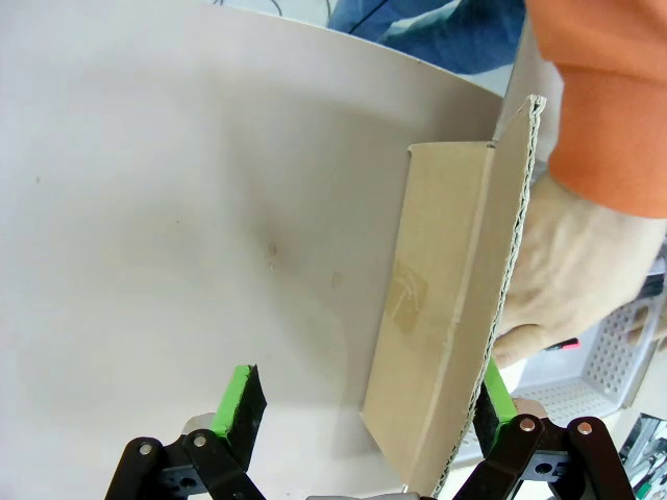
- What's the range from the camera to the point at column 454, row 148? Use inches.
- 9.2in.
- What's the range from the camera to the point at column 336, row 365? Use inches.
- 12.8in.
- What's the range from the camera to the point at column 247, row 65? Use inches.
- 9.6in.
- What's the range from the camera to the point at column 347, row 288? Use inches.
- 12.2in.
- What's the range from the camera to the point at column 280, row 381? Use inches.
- 12.3in.
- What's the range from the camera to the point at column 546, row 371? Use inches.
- 16.4in.
